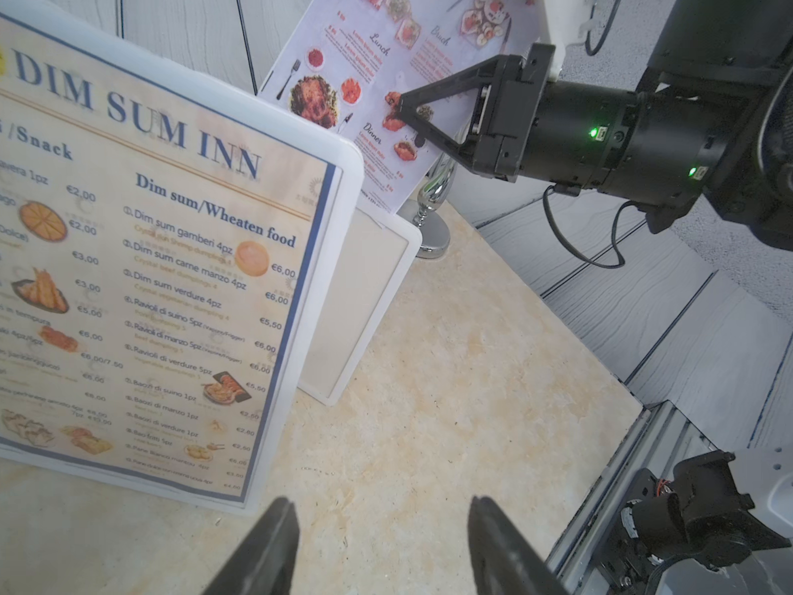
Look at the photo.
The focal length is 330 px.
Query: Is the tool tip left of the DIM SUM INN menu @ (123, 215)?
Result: no
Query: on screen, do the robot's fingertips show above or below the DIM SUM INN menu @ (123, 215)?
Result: In the image, the robot's fingertips are below the DIM SUM INN menu @ (123, 215).
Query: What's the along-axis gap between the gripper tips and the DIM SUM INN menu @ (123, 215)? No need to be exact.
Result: Looks like 12 cm.
